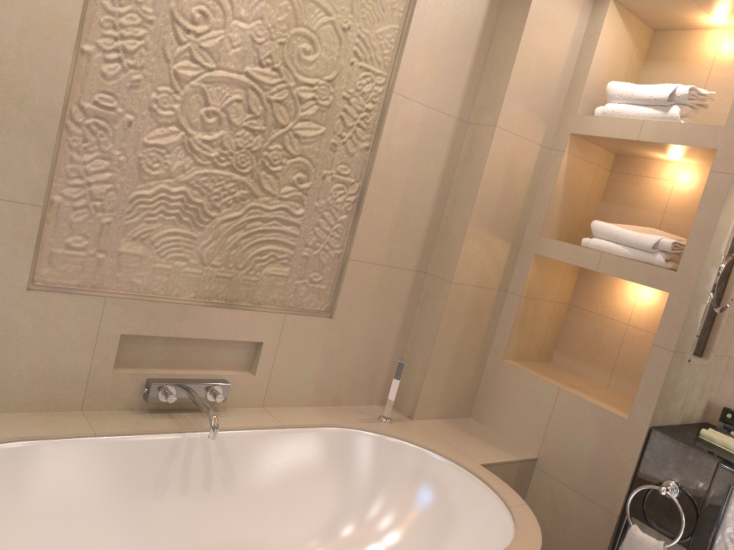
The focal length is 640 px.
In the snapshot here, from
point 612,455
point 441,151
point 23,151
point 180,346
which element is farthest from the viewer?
point 441,151

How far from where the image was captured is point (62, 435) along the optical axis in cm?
176

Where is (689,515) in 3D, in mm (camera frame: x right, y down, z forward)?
(1083, 809, 2137)

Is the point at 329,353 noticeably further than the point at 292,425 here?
Yes

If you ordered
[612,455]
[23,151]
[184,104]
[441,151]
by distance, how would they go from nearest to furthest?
1. [23,151]
2. [184,104]
3. [612,455]
4. [441,151]

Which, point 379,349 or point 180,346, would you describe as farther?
point 379,349

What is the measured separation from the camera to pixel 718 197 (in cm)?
218

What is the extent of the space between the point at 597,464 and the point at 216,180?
1731mm

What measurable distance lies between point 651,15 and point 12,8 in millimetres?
2384

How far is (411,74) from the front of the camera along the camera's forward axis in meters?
2.36

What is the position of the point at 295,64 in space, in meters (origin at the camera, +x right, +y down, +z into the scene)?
(-0.24, -0.69, 2.10)

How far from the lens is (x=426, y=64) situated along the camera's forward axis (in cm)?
239

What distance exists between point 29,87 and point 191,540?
54.4 inches

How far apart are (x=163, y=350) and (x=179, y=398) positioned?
6.5 inches

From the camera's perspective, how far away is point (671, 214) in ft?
8.79

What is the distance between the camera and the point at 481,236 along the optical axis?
2.61 metres

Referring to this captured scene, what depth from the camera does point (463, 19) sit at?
2.44 m

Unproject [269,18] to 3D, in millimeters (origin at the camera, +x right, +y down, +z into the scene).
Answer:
(-306, -807, 2002)

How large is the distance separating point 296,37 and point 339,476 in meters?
1.55

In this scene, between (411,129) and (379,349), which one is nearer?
(411,129)

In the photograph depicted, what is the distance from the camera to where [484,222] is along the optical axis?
2.60 meters

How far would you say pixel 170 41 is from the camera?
1.84 meters

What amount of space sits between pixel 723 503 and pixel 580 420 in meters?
0.57
